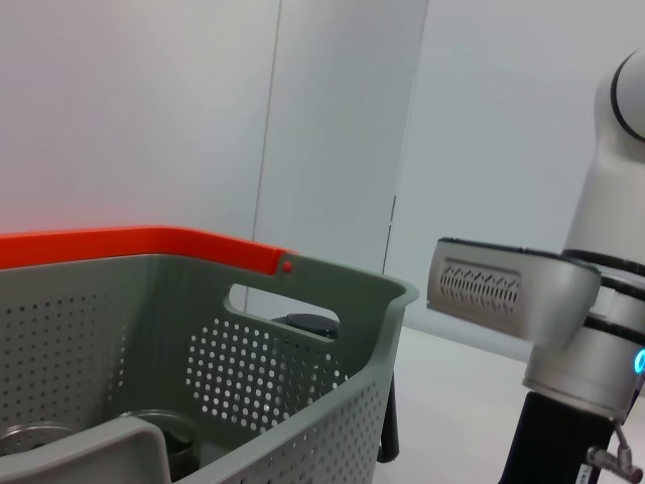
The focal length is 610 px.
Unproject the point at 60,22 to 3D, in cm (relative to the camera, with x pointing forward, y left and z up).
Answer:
(43.4, 17.8, 15.7)

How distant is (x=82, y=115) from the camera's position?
466 millimetres

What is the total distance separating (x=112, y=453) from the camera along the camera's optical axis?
191 millimetres

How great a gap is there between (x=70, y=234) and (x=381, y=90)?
1.792 feet

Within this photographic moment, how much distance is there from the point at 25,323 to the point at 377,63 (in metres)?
0.59

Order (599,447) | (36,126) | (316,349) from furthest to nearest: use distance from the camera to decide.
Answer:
(316,349) > (36,126) > (599,447)

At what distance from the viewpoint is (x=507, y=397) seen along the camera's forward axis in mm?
757

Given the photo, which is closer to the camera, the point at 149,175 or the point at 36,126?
the point at 36,126

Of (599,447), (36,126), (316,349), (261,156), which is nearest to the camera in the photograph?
(599,447)

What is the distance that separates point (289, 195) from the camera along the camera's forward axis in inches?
28.88

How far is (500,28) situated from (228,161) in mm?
508

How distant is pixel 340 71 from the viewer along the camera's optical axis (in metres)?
0.77

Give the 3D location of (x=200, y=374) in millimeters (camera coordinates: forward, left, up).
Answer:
(542, 102, -113)

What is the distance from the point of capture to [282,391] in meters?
0.51

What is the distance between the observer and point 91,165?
483 mm

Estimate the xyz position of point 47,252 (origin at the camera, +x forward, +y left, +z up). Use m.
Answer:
(0.449, 0.194, -0.004)

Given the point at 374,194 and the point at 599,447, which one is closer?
the point at 599,447

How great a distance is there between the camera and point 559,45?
2.826 ft

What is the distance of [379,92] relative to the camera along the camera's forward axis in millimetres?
875

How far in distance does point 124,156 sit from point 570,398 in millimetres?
378

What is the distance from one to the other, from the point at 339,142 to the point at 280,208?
0.479 ft
